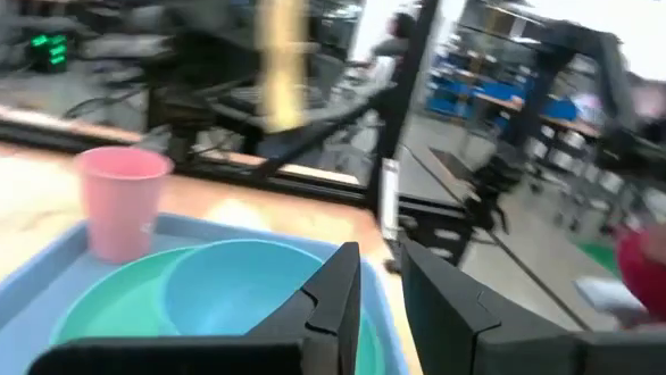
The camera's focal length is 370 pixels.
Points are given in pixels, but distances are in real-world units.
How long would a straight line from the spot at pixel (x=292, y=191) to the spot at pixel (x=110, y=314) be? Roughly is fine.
409 millimetres
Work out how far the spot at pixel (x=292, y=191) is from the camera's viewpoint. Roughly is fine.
692 millimetres
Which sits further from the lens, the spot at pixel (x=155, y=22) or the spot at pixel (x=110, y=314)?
The spot at pixel (x=110, y=314)
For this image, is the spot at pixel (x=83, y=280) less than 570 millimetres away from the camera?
Yes
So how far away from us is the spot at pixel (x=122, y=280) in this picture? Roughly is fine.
335 millimetres
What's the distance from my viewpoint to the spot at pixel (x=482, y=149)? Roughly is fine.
5022 millimetres
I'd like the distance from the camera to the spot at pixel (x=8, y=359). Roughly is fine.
276 millimetres
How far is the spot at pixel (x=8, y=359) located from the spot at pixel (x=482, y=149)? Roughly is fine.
5318 millimetres
